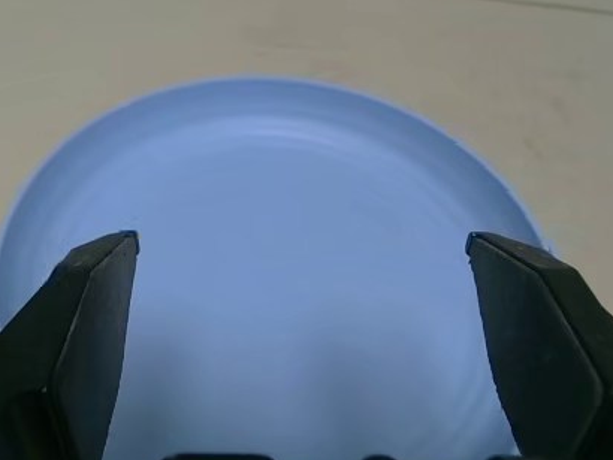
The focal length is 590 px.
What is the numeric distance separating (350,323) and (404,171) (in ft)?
0.249

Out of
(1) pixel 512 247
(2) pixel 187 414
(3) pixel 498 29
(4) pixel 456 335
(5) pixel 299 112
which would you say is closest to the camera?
(1) pixel 512 247

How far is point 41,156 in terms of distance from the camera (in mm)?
259

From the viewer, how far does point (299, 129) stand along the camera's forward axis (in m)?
0.270

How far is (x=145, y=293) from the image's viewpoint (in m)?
0.213

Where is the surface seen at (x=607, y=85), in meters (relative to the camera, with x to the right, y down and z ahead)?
(0.180, -0.087, 0.361)

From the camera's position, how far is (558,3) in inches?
16.41

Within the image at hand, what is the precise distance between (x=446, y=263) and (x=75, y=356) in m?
0.175

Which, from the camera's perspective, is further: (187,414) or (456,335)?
(456,335)

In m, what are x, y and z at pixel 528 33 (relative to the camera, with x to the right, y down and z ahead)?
(0.143, -0.128, 0.386)

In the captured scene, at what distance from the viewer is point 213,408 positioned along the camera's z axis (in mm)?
190

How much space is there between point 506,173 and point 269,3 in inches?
7.15

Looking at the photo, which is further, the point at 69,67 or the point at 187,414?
the point at 69,67

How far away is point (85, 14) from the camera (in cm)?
33.2

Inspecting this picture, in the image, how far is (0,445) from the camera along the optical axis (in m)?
0.068

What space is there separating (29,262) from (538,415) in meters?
0.175

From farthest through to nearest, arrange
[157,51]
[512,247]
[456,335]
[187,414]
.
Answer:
[157,51]
[456,335]
[187,414]
[512,247]

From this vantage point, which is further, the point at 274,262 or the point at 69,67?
the point at 69,67

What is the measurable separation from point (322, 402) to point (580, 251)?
148 mm

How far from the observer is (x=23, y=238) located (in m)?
0.205

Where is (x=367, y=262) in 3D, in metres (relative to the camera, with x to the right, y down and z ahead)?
(0.024, 0.013, 0.237)

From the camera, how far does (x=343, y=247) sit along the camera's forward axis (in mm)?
241
